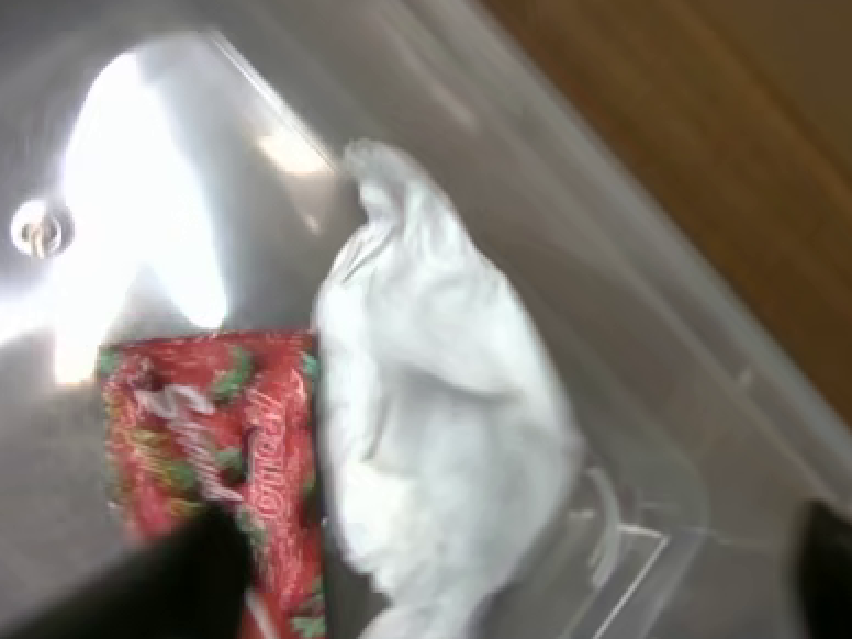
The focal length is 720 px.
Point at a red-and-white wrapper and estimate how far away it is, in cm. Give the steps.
Location: (214, 466)
Edge pixels: (118, 512), (315, 503)
Size in the image = √((315 - 118)² + (512 - 503)²) = 197 px
Actual size ≈ 5.0 cm
Depth = focal length × actual size / size in the image = 720 × 5.0 / 197 = 18.3 cm
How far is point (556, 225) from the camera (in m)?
0.17
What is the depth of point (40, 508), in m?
0.19
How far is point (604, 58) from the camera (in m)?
0.29
